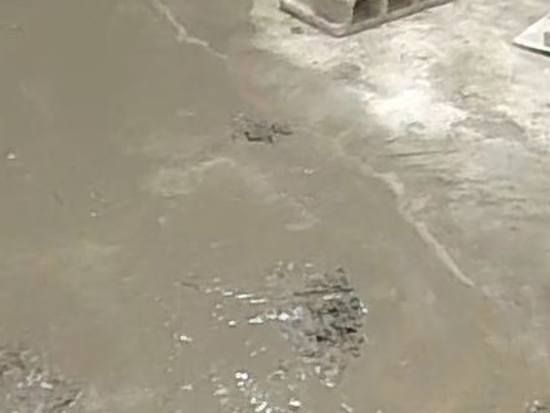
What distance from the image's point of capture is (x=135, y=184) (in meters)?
1.127

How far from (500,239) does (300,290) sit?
320mm

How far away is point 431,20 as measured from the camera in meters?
1.624

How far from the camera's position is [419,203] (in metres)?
1.132

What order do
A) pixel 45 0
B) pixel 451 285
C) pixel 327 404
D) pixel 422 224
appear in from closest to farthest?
1. pixel 327 404
2. pixel 451 285
3. pixel 422 224
4. pixel 45 0

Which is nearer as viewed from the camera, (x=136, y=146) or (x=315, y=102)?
(x=136, y=146)

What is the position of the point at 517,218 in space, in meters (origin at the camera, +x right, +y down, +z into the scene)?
(0.360, 0.018, 1.109)

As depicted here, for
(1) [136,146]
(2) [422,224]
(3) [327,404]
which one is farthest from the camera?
(1) [136,146]

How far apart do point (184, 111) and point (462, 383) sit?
2.339 feet

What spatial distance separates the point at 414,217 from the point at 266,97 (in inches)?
16.30

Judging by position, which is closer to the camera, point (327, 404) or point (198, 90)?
point (327, 404)

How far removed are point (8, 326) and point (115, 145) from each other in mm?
424

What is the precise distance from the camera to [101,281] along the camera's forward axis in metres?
0.944

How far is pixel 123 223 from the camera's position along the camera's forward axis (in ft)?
3.395

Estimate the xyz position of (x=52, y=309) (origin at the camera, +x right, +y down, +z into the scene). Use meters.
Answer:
(-0.255, 0.117, 0.902)

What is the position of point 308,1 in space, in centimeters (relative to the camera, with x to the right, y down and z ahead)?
(7.1, -42.8, 158.5)

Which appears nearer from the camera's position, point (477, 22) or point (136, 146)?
point (136, 146)

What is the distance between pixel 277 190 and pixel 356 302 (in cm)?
24.2

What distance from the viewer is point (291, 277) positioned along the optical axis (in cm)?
97.3

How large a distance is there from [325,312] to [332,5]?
83.0cm

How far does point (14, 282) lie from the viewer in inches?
36.62

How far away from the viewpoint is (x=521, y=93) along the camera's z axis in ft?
4.528

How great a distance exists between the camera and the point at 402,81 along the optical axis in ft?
4.664
